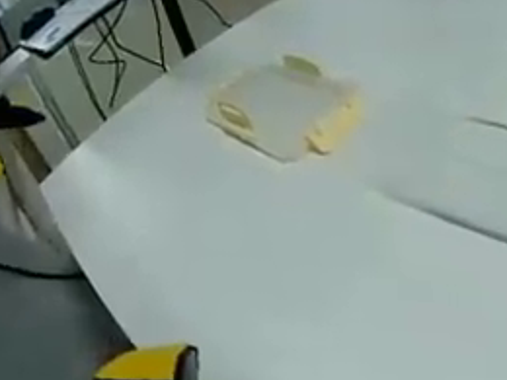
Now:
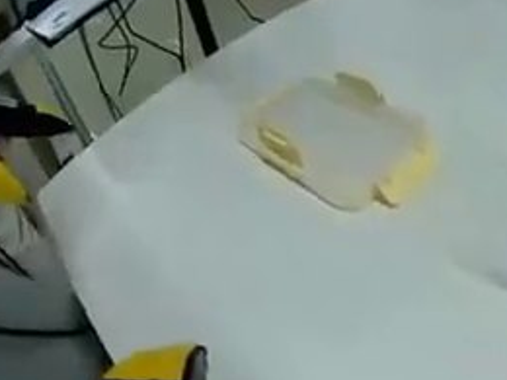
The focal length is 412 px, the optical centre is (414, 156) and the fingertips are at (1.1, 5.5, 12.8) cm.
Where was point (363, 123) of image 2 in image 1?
[304, 92]
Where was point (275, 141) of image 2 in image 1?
[231, 112]
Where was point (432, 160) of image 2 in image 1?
[358, 114]
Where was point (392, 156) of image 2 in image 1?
[324, 113]
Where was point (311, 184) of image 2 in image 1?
[258, 143]
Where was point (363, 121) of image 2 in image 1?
[304, 91]
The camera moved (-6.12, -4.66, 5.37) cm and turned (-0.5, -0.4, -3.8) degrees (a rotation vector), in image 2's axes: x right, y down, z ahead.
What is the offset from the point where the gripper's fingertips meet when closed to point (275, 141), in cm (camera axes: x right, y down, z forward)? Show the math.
In image 1: (231, 112)
Lens distortion: too large to triangulate
Depth by eye ≈ 32.3 cm
Right of the camera ≈ -11.4 cm
Down from the camera ≈ -1.3 cm
Offset = (right, down, depth) - fingertips = (-11.4, -1.3, 32.3) - (1.1, 5.5, 12.8) = (-12.5, -6.8, 19.5) cm
Between the fingers? no
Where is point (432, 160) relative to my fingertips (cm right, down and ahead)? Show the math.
In image 1: (358, 114)
Lens distortion: small
Corrected for the turn = (358, 114) rotated by (0.5, 0.4, 3.8) degrees = (364, 107)
Shift in x = 364 - 432 = -68 px
Pixels from centre = 364 - 414 = -50 px
Depth = (focal length * move right - pixels from centre * move ahead) / shift = (412 * (-6.12) - (-50) * 5.37) / (-68) = (-2521.44 - (-268.5)) / (-68) = -2252.94 / (-68) = 33.1 cm
Right of the camera = (x - centre x) * depth / focal length = (432 - 414) * 33.1 / 412 = 1.4 cm
Down from the camera = (y - centre y) * depth / focal length = (160 - 156) * 33.1 / 412 = 0.3 cm
Offset = (right, down, depth) - fingertips = (1.4, 0.3, 33.1) - (1.1, 5.5, 12.8) = (0.3, -5.2, 20.3) cm
Between the fingers? no
